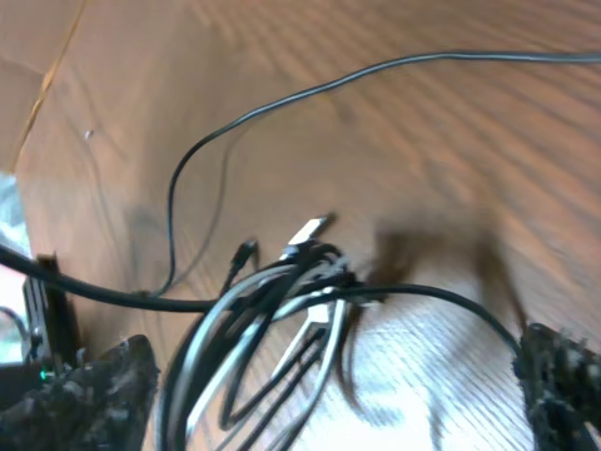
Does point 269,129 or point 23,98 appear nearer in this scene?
point 269,129

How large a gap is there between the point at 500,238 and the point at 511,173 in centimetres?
3.3

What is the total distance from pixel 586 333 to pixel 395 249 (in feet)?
0.330

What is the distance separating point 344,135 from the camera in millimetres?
273

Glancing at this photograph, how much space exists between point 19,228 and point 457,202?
1005 mm

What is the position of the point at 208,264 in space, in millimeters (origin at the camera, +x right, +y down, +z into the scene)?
(-77, 33, 349)

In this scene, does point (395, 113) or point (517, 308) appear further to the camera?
point (395, 113)

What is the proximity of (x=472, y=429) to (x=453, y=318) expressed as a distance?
0.169ft

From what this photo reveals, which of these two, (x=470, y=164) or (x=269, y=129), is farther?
(x=269, y=129)

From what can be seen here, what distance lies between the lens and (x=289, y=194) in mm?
298

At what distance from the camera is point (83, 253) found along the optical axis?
0.530m

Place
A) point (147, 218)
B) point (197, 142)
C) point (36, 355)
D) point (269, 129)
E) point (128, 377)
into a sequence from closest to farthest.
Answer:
1. point (128, 377)
2. point (269, 129)
3. point (197, 142)
4. point (147, 218)
5. point (36, 355)

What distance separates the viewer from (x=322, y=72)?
11.79 inches

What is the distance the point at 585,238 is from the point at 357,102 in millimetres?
161

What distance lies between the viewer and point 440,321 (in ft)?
0.679

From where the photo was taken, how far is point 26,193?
74.8cm

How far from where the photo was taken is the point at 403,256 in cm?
22.8

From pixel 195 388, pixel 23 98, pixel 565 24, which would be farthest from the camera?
pixel 23 98

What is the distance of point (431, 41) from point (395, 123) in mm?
53

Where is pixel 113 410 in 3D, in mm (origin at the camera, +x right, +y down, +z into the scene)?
(-36, 36, 81)

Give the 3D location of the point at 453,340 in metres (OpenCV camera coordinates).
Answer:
(0.078, 0.058, 0.200)

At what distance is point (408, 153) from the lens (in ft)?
0.779

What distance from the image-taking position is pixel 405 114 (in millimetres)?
244
